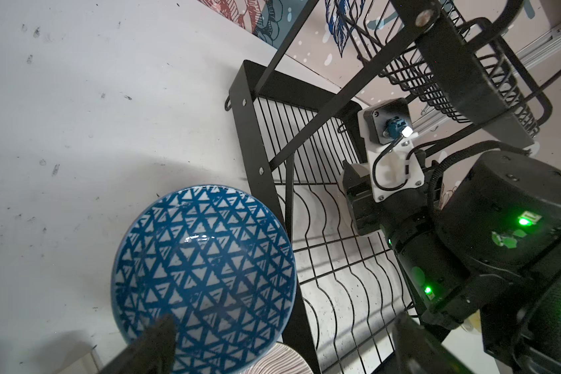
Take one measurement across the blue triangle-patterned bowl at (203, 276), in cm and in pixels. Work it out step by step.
True span ≈ 11.5 cm
Edge pixels: (131, 225), (280, 336)
Span in the image = √((280 - 131)² + (336 - 225)²) = 186 px
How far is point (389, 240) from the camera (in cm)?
23.7
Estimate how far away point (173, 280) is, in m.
0.174
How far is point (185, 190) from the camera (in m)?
0.163
